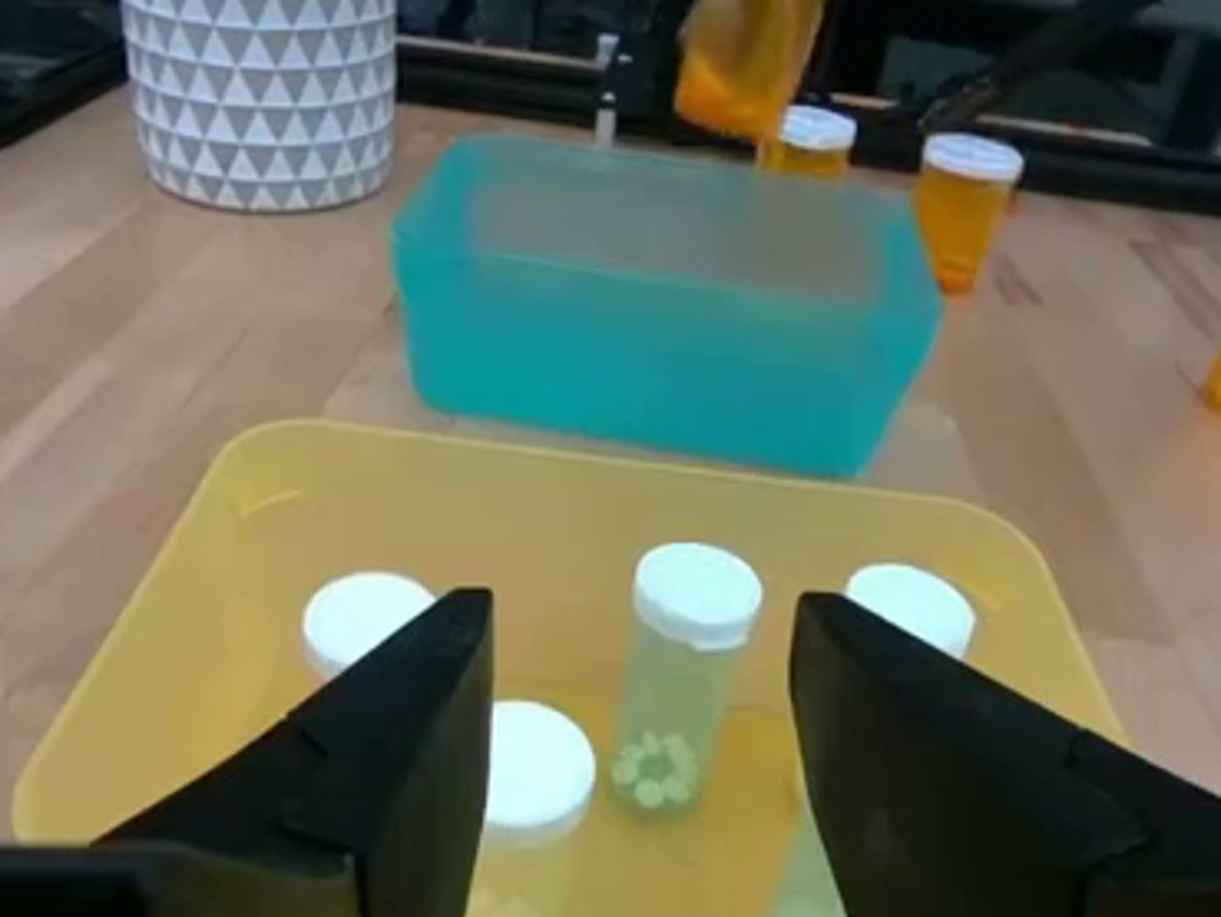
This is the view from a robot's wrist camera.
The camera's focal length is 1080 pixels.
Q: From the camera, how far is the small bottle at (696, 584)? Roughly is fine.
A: Approximately 0.23 m.
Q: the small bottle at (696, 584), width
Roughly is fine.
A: 0.02 m or so.
